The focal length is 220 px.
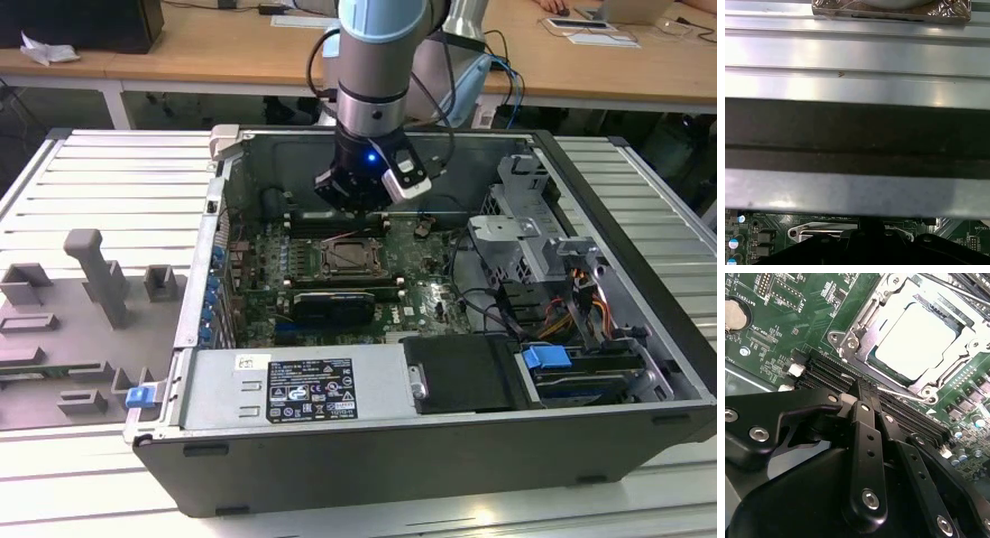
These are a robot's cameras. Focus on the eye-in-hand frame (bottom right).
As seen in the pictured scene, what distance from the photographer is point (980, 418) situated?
18.5 centimetres

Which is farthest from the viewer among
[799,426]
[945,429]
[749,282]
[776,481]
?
[945,429]

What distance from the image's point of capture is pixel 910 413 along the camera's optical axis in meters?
0.19

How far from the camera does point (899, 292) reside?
131mm

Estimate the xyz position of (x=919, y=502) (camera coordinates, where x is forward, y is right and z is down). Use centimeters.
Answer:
(7.1, 2.0, 3.1)

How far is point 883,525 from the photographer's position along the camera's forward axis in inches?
2.54

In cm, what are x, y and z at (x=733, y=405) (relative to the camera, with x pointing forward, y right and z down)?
(7.3, -4.3, 0.0)

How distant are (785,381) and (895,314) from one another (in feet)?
0.29

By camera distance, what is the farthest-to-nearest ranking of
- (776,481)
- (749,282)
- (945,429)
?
1. (945,429)
2. (749,282)
3. (776,481)

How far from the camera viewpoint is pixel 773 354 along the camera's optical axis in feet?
0.54

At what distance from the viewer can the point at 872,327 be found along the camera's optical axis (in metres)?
0.14

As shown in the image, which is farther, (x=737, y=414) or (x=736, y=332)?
(x=736, y=332)

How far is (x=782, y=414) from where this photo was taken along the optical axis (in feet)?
0.27

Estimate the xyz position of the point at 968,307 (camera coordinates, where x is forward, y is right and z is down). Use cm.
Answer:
(14.0, 7.0, -6.2)

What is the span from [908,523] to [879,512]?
15 millimetres

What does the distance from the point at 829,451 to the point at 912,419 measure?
0.409 ft

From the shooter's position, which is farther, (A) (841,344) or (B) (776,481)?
(A) (841,344)

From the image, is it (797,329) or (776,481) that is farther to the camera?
(797,329)

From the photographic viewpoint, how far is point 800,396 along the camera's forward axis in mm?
98

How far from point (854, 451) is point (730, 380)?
0.13 meters

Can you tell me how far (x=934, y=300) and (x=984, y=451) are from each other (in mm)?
158

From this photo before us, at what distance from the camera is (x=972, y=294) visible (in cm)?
13.6
